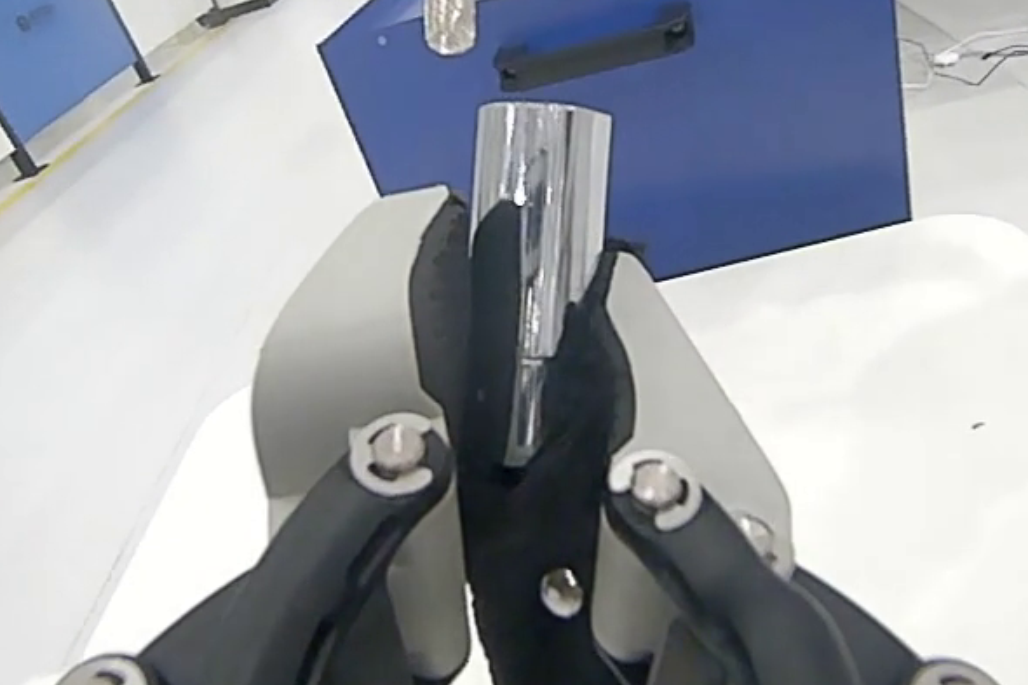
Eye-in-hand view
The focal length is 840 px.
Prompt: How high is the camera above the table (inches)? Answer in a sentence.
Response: The camera is 12.7 inches above the table.

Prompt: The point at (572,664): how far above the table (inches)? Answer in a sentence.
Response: Relative to the table, the height of the point at (572,664) is 9.1 inches.

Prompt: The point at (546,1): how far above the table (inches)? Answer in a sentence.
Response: Measured up from the table, the point at (546,1) is at 8.1 inches.

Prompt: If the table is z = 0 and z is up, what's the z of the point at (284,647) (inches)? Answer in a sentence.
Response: The point at (284,647) is 10.6 inches above the table.

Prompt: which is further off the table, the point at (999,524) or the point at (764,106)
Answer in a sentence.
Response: Of the point at (999,524) and the point at (764,106), the point at (764,106) is higher.

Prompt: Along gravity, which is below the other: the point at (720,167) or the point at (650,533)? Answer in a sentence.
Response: Of the point at (720,167) and the point at (650,533), the point at (720,167) is lower.

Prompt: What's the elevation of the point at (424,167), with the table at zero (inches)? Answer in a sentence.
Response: Measured up from the table, the point at (424,167) is at 4.1 inches.

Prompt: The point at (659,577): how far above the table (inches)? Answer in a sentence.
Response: The point at (659,577) is 10.0 inches above the table.

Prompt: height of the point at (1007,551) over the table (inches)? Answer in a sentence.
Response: The point at (1007,551) is 0.0 inches above the table.

